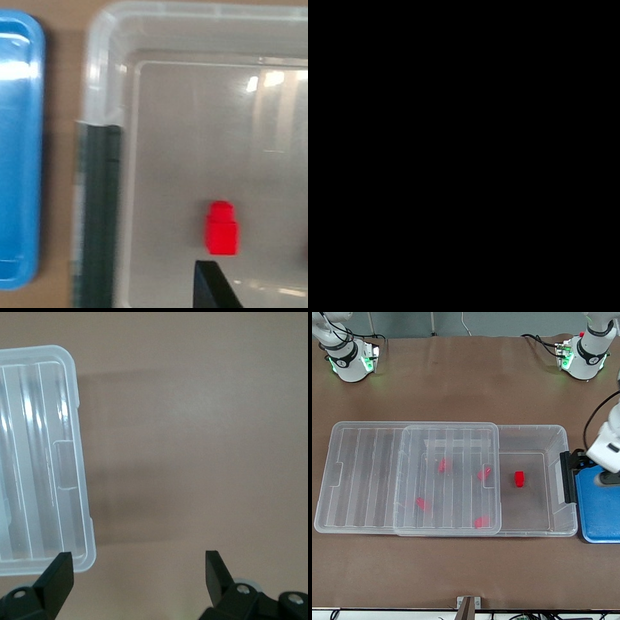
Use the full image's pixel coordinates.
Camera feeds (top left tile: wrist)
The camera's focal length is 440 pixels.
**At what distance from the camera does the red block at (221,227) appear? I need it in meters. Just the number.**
0.496

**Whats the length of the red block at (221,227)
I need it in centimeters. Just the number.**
6.0

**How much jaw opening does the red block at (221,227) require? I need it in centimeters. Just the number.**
3.8

